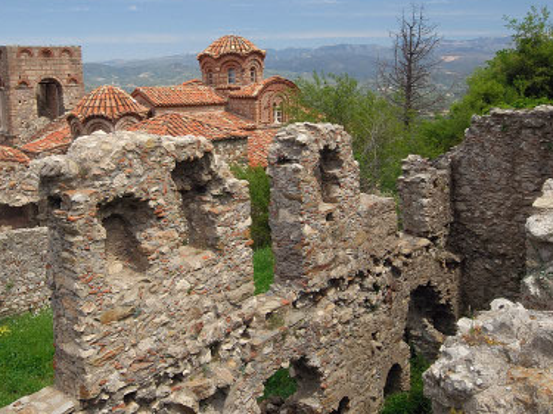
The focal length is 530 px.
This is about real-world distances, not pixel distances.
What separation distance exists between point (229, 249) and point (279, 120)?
25.7m

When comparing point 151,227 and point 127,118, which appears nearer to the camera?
point 151,227

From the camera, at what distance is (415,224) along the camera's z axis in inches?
469

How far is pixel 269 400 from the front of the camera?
10.8m

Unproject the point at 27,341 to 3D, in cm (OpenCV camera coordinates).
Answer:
(-538, 283, 1151)

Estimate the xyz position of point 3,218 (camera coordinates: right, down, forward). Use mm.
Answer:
(-8094, 328, 15327)

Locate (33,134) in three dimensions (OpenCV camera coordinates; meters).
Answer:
(-13.99, -4.15, 29.23)

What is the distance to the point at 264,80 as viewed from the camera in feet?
104

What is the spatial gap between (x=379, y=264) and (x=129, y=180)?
621 cm

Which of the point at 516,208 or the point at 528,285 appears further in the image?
the point at 516,208

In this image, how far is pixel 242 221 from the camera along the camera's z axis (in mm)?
7034

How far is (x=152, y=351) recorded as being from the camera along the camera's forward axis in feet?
19.5

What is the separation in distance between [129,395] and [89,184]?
2332 mm

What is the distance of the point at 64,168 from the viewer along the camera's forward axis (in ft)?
16.4

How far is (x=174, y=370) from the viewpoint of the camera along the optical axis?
6.31 meters

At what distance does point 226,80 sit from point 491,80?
55.0 ft

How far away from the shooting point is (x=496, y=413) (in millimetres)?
3306

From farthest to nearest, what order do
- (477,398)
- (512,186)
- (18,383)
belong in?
(512,186) > (18,383) > (477,398)

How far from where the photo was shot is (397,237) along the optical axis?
1100 centimetres

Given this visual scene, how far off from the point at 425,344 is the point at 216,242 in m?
7.81

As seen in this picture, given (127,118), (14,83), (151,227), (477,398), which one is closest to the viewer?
(477,398)

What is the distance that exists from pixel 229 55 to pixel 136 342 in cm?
2926
